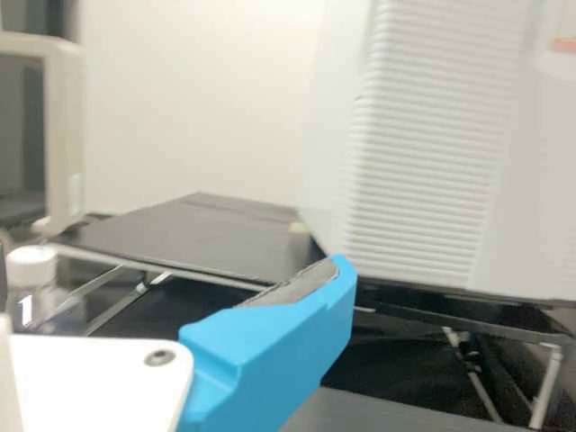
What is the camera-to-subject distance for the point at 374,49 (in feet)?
1.142

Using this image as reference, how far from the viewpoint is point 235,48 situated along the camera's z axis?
1042 millimetres

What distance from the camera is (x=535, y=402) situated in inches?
16.79

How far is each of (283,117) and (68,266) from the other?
2.044ft

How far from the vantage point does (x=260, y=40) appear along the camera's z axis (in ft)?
3.378

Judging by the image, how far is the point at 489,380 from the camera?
597 mm

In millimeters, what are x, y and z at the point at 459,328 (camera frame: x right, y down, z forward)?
(179, 118, 425)

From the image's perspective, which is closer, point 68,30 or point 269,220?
point 269,220

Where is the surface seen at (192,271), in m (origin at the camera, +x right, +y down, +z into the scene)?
(-0.110, 0.065, 0.468)

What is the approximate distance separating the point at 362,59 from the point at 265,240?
0.353 meters

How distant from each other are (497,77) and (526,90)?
2.7cm

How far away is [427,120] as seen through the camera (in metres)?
0.355

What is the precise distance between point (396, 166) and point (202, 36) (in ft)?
2.829

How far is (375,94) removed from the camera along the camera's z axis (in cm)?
35.1

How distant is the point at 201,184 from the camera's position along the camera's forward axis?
112.5 centimetres

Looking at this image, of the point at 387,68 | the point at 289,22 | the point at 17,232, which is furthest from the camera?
the point at 289,22

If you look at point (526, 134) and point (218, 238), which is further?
point (218, 238)

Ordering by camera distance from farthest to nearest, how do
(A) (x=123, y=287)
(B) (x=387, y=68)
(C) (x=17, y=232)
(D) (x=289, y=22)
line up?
(D) (x=289, y=22) → (A) (x=123, y=287) → (C) (x=17, y=232) → (B) (x=387, y=68)

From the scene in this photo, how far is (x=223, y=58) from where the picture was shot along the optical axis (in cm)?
105.1

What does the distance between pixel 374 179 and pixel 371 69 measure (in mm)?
94

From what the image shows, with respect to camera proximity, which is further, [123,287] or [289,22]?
[289,22]

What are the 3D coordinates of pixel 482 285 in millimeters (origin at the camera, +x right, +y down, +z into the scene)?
(184, 67, 385)

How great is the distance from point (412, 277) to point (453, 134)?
5.31 inches
